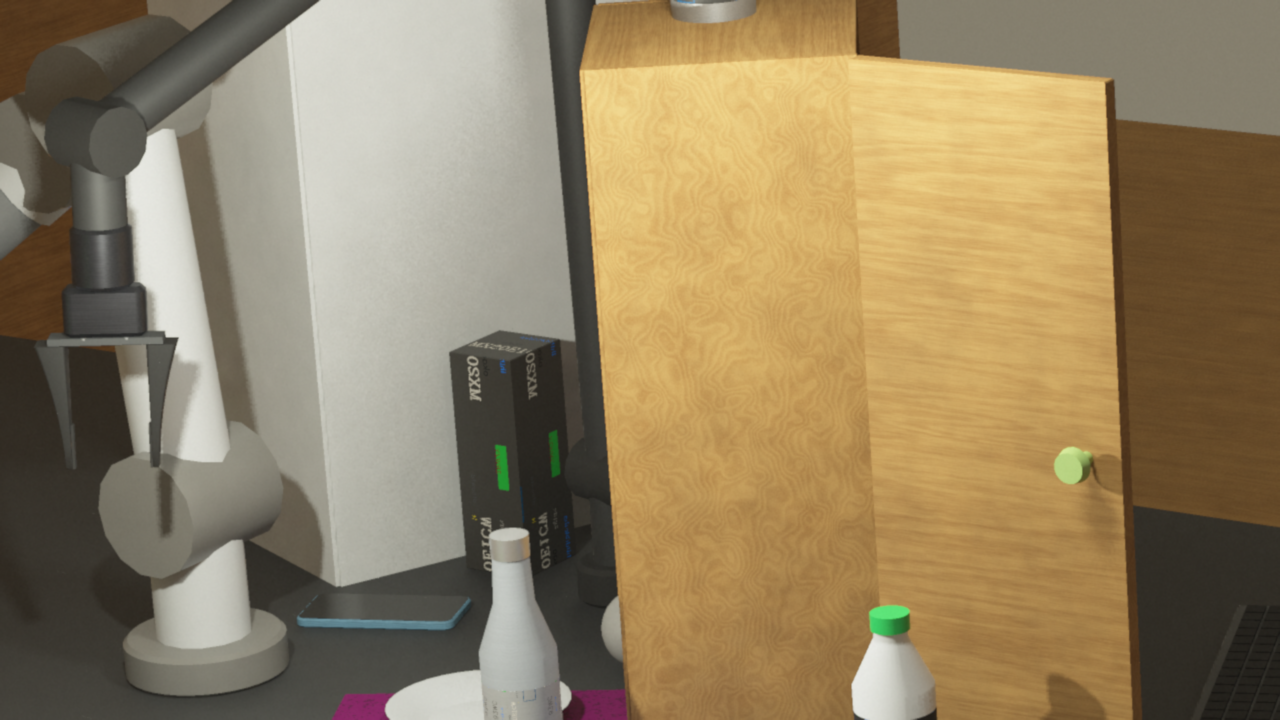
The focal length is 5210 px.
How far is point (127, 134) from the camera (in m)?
4.051
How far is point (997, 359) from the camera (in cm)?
388.8
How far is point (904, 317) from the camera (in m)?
3.926
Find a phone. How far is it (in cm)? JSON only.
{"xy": [384, 611], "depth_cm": 450.2}
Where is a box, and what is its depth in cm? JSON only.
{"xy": [512, 446], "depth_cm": 455.2}
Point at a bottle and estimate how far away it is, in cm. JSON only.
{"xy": [893, 672], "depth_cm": 386.8}
